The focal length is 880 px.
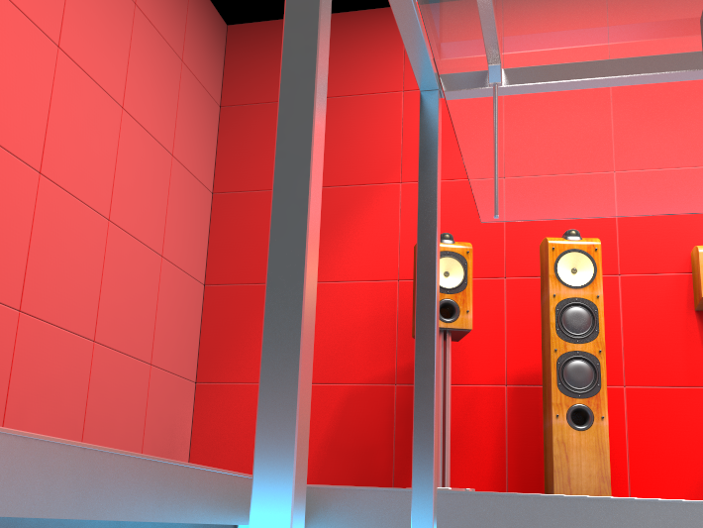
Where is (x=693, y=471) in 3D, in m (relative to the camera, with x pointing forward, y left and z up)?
(3.68, -1.41, -0.85)

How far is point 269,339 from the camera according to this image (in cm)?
51

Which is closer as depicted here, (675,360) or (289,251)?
(289,251)

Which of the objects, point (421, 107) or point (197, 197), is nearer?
point (421, 107)

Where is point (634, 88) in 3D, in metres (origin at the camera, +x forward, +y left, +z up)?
(0.73, -0.23, 0.14)

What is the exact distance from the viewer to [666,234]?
3.98 meters

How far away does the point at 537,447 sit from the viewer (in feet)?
12.6

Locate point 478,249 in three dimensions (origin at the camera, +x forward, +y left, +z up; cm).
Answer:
(416, -60, 7)

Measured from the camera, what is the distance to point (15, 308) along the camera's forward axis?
9.46 ft

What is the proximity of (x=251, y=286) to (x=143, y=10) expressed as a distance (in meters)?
1.40

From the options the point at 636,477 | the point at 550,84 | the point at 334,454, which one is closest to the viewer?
the point at 550,84

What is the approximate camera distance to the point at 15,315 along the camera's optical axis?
2.88 meters

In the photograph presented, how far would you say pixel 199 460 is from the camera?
418cm

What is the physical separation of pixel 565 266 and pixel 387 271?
1.00 m

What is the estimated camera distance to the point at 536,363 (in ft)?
13.0

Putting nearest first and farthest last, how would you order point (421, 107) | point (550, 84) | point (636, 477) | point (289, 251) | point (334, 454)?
point (289, 251)
point (550, 84)
point (421, 107)
point (636, 477)
point (334, 454)

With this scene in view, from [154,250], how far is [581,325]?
1.86 metres

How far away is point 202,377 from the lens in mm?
4299

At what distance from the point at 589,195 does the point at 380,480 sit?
3.17 metres

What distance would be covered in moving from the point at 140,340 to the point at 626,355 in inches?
83.0

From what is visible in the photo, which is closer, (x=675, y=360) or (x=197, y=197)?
(x=675, y=360)

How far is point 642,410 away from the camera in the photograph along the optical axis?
3791mm

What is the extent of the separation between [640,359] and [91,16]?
2.70m
